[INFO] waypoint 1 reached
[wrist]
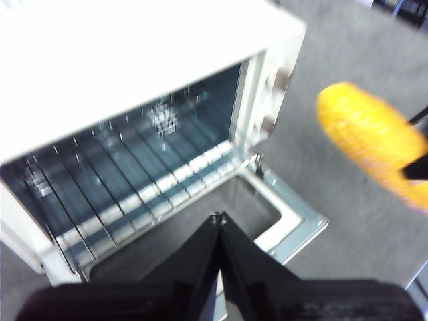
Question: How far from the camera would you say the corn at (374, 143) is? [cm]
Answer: 22.2 cm, roughly.

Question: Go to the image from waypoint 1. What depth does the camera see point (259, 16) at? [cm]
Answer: Looks like 34.8 cm.

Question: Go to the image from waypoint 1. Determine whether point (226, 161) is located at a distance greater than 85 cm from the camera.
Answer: No

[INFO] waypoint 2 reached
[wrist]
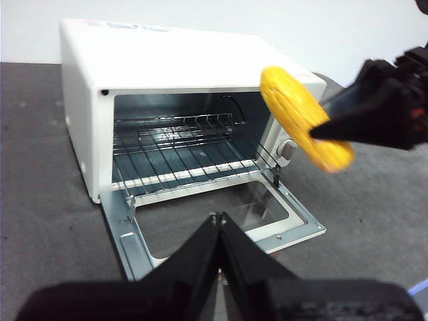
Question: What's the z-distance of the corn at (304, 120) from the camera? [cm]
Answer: I'd say 28.4 cm.

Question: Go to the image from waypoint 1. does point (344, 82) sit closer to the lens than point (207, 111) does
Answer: No

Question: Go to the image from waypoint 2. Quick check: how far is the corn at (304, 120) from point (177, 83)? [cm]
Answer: About 15.7 cm apart.

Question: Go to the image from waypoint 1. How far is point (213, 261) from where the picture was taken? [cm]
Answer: It's about 10.3 cm away.

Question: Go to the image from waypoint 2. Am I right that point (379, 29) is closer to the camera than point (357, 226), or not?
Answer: No

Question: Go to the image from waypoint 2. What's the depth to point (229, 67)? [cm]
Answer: Estimated at 43.4 cm.

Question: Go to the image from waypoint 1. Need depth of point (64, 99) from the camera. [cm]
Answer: Maybe 24.8 cm.

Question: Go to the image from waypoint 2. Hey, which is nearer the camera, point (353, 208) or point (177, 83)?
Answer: It's point (177, 83).

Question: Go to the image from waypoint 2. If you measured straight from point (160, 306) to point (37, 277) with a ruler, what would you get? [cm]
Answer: About 36.6 cm, straight-line.

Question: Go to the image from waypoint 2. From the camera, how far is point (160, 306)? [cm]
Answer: Looks like 5.2 cm.

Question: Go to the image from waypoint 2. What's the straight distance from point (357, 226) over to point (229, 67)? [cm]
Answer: Around 35.9 cm, point to point.

